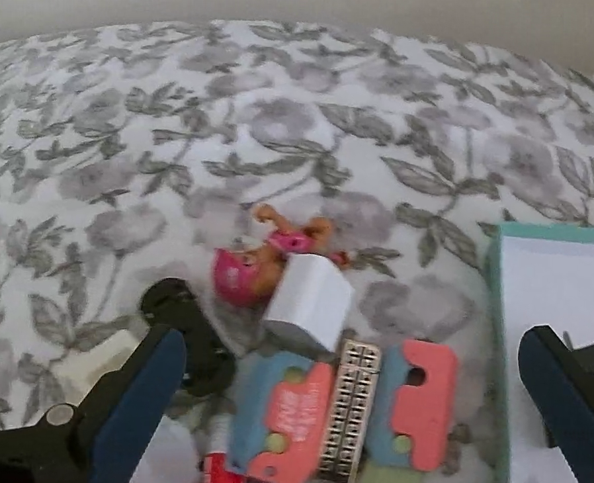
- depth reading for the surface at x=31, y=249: 27.6 cm
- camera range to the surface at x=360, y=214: 27.4 cm
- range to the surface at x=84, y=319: 24.3 cm
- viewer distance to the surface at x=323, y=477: 17.4 cm
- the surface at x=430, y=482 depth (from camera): 17.6 cm
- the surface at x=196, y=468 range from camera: 19.0 cm
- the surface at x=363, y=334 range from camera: 22.7 cm
